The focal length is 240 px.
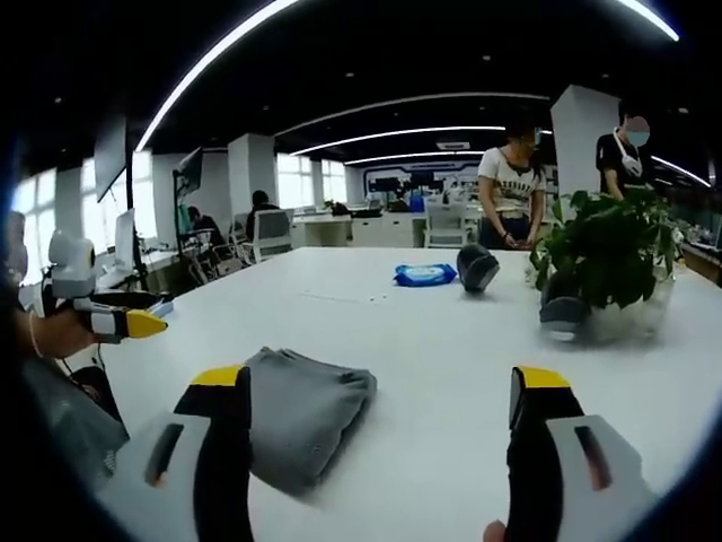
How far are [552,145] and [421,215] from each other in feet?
13.197

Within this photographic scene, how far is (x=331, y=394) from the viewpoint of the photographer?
239mm

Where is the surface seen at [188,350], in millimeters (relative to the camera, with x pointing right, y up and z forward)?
(-383, -181, 364)

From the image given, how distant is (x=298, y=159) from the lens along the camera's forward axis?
5.811 m

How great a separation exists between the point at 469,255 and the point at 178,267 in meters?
2.565

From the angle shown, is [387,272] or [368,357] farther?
[387,272]

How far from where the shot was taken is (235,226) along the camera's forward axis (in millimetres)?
3993

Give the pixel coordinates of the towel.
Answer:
(304,412)

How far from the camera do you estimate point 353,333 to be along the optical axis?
0.445 metres

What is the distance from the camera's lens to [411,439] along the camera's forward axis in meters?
0.209

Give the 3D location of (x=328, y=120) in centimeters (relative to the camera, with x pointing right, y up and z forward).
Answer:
(-95.3, 312.1, 446.4)

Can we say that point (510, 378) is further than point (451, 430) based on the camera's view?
Yes

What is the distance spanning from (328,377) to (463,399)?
0.176 meters

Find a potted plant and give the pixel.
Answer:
[609,254]

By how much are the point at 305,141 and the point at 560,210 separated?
634.7 centimetres

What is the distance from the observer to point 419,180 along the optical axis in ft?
18.233

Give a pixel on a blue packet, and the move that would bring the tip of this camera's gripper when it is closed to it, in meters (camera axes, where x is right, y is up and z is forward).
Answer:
(425, 274), offset (0.141, 0.024, 0.546)

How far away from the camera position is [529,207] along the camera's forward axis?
1.106 m

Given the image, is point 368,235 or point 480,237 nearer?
point 480,237

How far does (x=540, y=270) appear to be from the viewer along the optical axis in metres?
0.468
